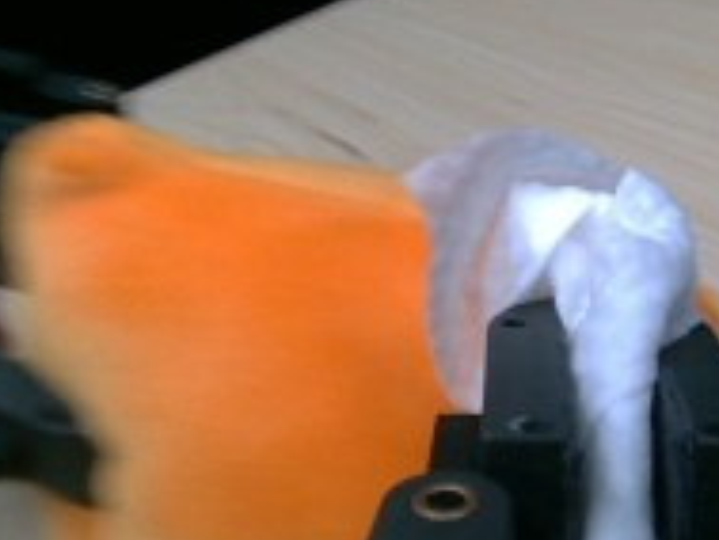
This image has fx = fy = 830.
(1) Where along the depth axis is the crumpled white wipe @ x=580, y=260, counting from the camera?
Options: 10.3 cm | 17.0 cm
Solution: 10.3 cm
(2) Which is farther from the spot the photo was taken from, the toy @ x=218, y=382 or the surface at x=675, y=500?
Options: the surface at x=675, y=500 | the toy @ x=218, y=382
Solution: the toy @ x=218, y=382
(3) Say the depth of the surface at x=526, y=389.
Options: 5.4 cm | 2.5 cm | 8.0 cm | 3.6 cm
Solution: 8.0 cm
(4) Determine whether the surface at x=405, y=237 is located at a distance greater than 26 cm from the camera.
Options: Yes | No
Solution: No
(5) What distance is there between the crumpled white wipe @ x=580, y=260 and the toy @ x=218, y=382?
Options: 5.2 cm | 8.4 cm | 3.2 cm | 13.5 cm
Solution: 5.2 cm
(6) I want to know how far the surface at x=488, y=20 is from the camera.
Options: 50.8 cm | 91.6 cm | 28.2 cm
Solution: 50.8 cm
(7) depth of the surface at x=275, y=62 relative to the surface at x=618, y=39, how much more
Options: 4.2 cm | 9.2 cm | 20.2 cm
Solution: 9.2 cm
